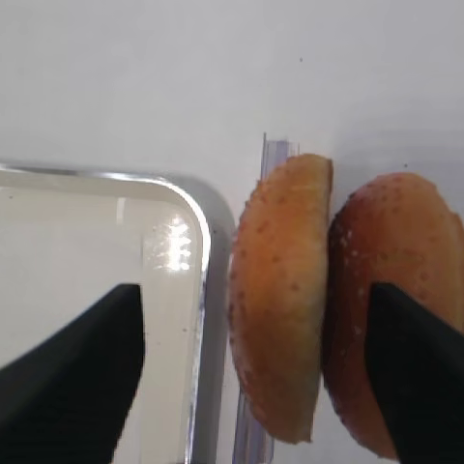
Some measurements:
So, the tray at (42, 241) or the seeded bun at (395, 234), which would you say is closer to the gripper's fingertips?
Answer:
seeded bun
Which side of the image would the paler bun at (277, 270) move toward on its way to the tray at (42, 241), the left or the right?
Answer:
left
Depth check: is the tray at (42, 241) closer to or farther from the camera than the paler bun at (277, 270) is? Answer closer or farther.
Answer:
farther
